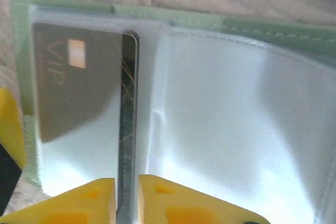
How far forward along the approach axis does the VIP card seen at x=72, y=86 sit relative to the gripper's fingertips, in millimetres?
I'd say 48 mm.
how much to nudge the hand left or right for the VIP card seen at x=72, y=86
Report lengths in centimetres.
Should be 2 cm left.
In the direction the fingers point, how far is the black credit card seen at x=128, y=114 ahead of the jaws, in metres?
Something like 0.03 m.
